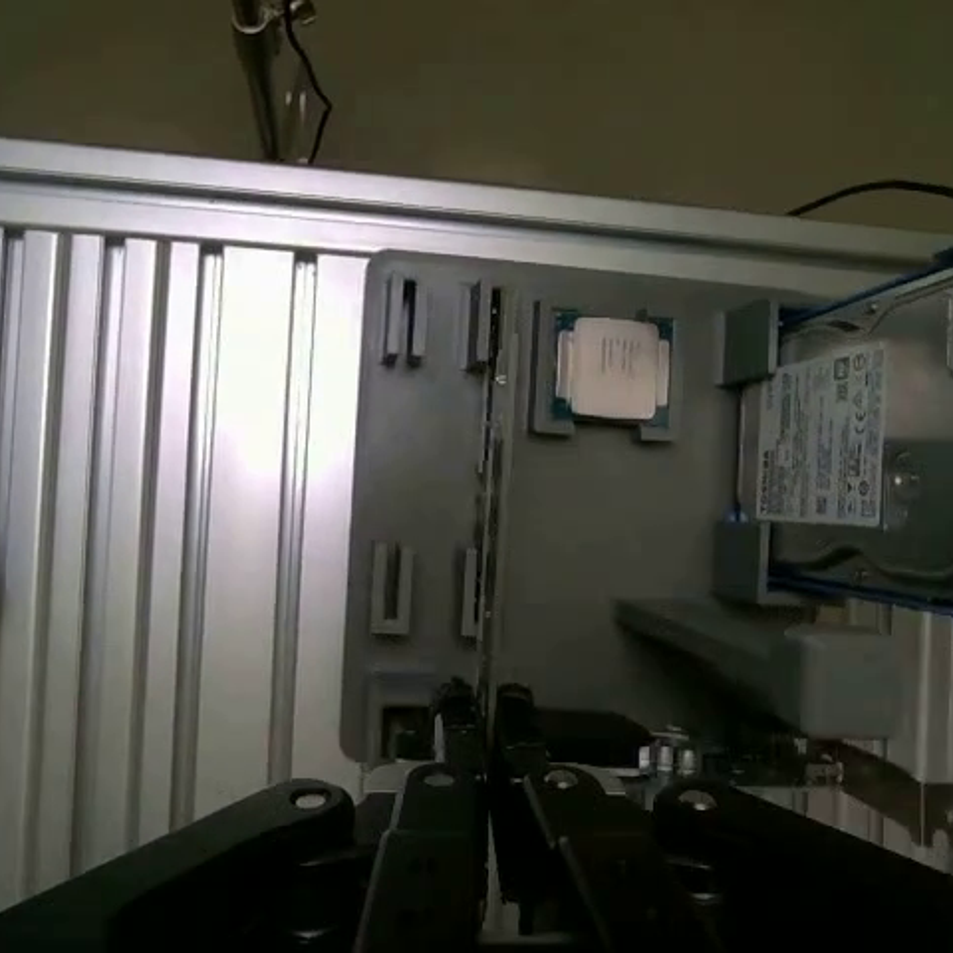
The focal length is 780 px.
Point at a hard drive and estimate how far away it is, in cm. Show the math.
Position in the image: (892, 461)
Endpoints: (892, 285), (897, 600)
Size in pixels = sqrt((897 - 892)^2 + (600 - 285)^2) = 315 px
Actual size ≈ 10.4 cm
Depth = focal length * actual size / size in pixels = 780 * 10.4 / 315 = 25.8 cm
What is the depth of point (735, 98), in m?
1.277
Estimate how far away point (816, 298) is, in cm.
36.3
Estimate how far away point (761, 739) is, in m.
0.296
